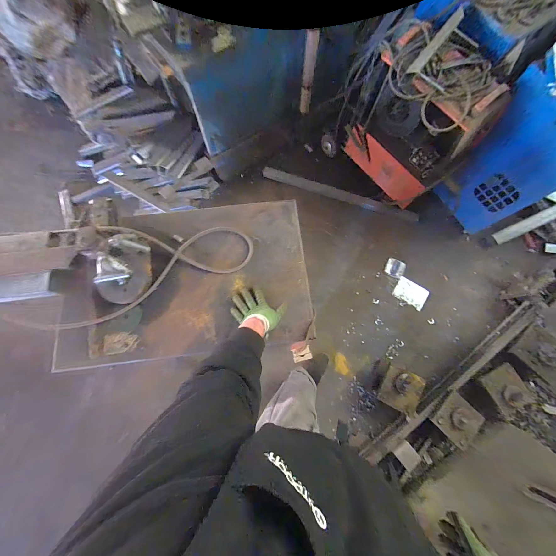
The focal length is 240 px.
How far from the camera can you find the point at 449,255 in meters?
1.537

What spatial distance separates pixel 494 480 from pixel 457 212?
4.385ft

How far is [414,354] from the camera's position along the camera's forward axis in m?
1.364

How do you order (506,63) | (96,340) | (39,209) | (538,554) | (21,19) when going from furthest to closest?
(39,209) > (21,19) > (506,63) > (538,554) > (96,340)

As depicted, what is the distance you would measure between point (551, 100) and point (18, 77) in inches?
110.06

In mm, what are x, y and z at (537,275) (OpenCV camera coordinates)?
(1491, -15, 1353)

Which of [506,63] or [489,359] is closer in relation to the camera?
[506,63]

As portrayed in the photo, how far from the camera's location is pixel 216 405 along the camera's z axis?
28.8 centimetres

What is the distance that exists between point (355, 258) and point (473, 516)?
50.19 inches

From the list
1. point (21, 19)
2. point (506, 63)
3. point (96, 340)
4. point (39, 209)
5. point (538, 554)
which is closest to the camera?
point (96, 340)

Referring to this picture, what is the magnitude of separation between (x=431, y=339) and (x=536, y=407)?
0.588 metres

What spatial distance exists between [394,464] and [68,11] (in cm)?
280.1

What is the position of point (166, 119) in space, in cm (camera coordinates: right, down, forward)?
(-66.6, -94.3, 140.3)

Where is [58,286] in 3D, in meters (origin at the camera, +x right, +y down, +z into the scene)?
(-0.663, 0.027, 0.712)

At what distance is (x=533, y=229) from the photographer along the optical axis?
1.454 meters

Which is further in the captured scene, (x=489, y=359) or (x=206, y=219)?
(x=489, y=359)

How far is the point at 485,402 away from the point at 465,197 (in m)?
1.106

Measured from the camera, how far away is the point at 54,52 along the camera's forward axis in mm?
1280

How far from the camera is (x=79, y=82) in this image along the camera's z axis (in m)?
1.410

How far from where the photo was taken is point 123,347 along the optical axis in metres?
0.702

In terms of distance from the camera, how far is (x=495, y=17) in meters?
0.951

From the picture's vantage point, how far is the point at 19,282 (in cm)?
72.3

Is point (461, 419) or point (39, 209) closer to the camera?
point (461, 419)
